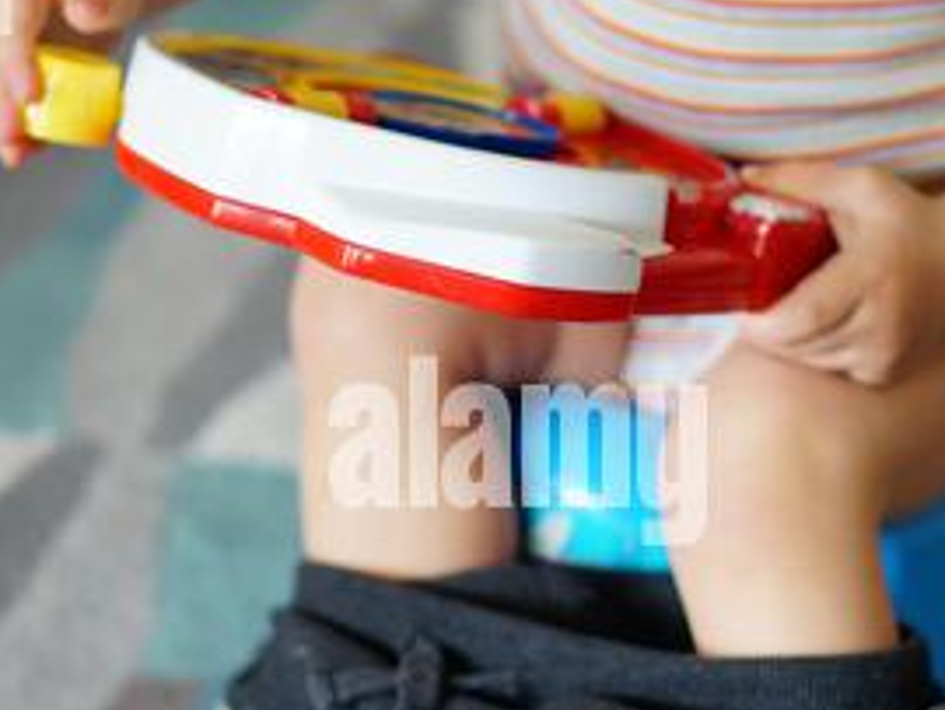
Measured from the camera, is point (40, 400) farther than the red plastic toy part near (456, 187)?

yep

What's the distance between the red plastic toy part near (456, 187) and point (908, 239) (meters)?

0.156 m

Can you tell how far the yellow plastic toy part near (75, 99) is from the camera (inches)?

34.9 in

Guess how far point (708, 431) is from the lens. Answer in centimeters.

92.3 cm

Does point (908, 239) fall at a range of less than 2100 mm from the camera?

yep

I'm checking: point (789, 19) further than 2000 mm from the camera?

nope

